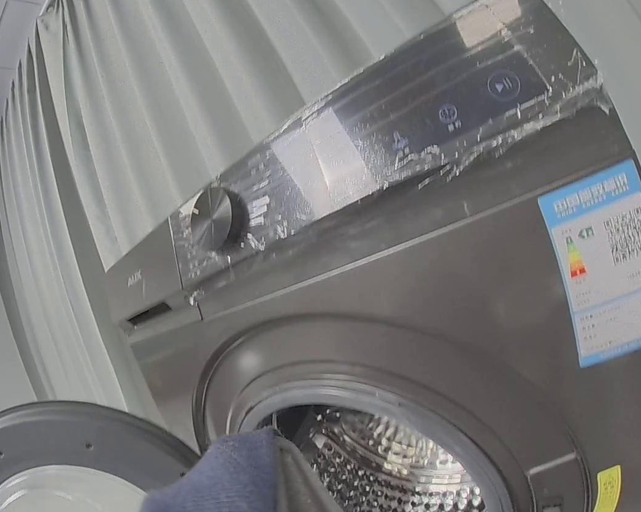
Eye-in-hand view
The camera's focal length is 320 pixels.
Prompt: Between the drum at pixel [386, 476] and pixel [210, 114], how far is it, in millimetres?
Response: 1039 mm.

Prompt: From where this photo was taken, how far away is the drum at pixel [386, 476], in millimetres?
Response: 528 mm.

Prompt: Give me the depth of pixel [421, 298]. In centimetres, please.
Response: 22.0 cm.

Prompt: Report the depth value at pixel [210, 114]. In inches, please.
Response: 35.3 in.

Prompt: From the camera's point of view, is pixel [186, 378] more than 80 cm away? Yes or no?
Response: No.

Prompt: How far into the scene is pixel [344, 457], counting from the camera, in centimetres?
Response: 57.1 cm.

